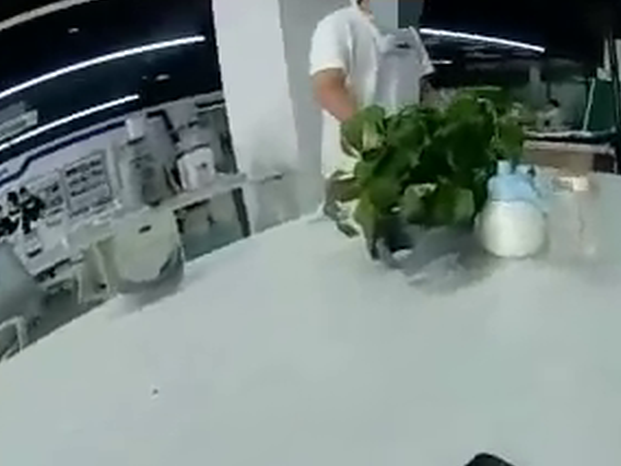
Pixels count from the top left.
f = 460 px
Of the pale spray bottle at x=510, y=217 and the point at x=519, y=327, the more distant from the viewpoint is the pale spray bottle at x=510, y=217.
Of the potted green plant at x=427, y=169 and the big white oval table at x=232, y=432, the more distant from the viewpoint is the potted green plant.
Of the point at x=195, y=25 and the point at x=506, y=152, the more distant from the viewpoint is the point at x=195, y=25.
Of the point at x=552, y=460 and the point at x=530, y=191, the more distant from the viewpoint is the point at x=530, y=191.
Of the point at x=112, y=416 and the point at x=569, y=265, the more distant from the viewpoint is the point at x=569, y=265.
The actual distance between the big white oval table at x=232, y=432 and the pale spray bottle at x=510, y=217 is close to 52.0 centimeters.
